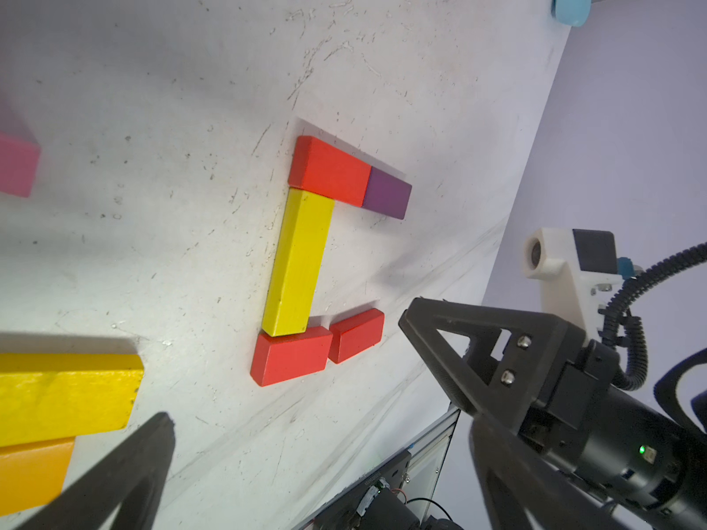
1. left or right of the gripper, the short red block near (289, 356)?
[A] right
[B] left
B
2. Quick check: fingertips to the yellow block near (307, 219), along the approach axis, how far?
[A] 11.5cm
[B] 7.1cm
A
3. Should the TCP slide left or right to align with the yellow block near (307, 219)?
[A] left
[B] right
A
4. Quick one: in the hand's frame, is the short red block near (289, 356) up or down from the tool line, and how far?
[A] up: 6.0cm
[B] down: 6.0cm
B
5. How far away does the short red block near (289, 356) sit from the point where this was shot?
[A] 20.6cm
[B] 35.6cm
A
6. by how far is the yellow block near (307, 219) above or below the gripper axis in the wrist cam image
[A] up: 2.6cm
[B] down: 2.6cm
A
